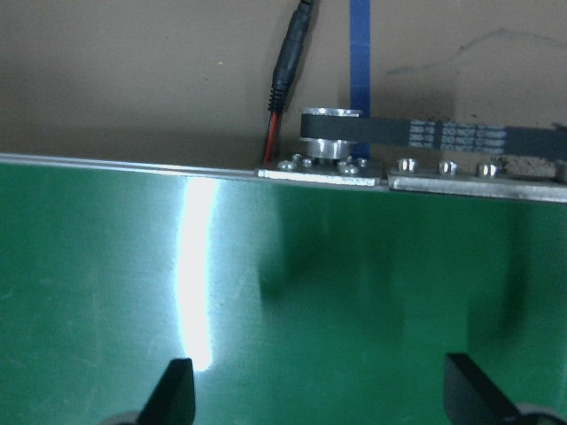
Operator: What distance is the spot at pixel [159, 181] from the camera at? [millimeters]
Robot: 169 millimeters.
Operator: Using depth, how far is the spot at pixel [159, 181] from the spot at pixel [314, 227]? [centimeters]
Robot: 6.7 centimeters.
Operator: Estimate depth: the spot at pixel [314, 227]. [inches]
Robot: 6.3 inches.
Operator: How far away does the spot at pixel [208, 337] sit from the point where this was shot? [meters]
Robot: 0.180 meters.
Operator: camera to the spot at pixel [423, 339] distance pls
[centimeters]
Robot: 16.1 centimeters.
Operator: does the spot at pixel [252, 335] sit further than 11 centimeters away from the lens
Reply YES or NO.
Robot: YES.
